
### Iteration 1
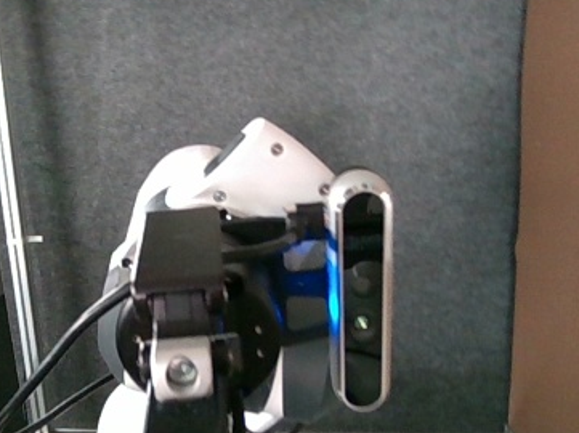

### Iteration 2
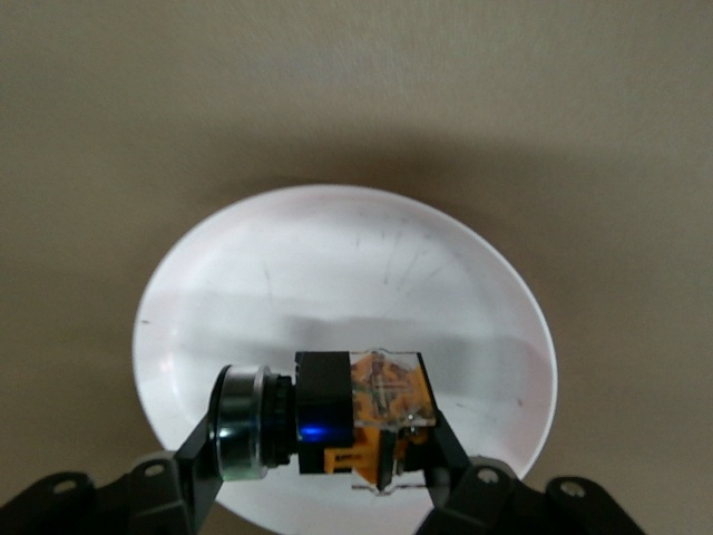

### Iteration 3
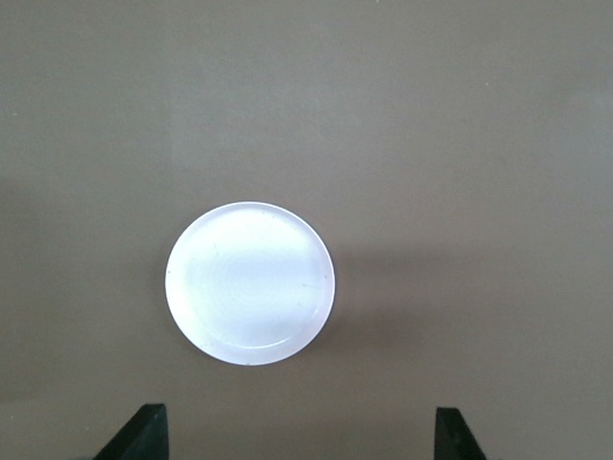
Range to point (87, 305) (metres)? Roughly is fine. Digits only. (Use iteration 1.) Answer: 1.5
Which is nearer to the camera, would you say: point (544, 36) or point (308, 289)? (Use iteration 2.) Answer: point (544, 36)
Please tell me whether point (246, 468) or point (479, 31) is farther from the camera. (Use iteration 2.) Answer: point (479, 31)
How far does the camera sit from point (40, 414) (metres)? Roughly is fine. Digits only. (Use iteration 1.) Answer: 1.5
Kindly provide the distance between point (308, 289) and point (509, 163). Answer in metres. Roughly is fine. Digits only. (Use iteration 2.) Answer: 0.1
